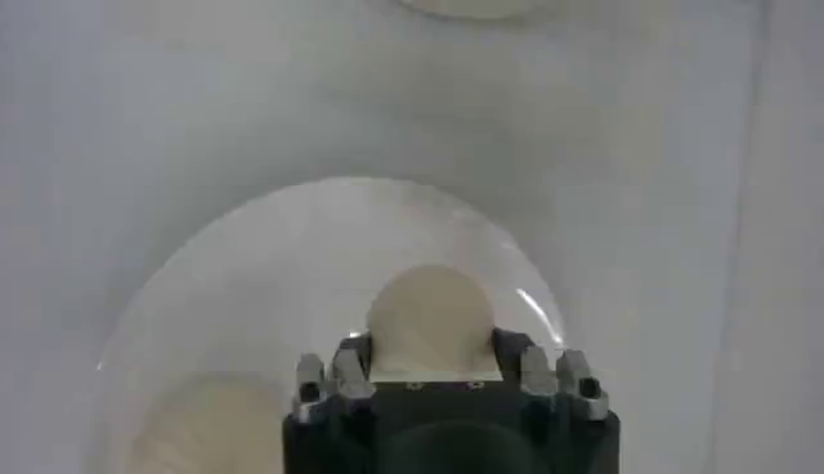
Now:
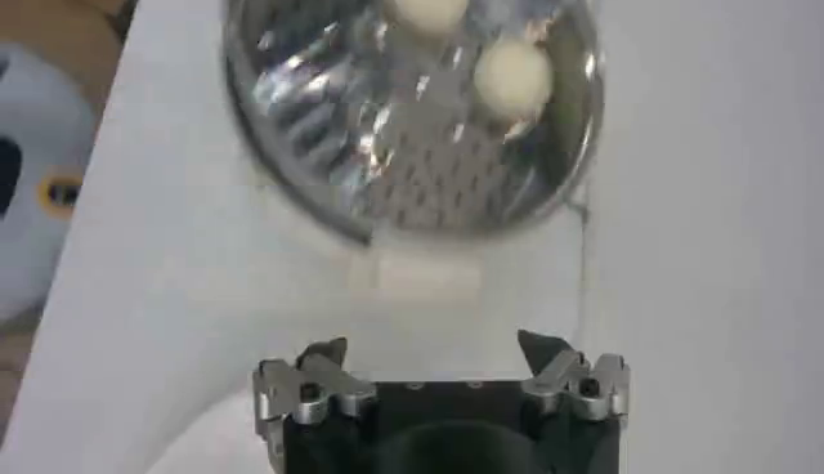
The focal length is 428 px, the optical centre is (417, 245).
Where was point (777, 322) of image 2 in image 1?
out of view
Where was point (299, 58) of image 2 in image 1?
out of view
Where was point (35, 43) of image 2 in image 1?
out of view
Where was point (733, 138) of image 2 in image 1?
out of view
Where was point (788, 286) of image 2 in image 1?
out of view
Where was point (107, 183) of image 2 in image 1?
out of view
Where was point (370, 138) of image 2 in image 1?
out of view
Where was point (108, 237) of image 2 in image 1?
out of view
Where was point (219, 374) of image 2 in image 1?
[242, 175]
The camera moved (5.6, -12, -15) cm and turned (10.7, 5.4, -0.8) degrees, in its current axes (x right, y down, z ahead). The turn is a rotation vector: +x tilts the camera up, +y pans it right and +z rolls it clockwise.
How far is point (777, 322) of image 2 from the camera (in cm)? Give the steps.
In image 1: out of view, so can't triangulate
Estimated depth ≈ 64.9 cm
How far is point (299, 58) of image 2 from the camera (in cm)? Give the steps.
In image 1: out of view, so can't triangulate
Estimated depth ≈ 32.8 cm
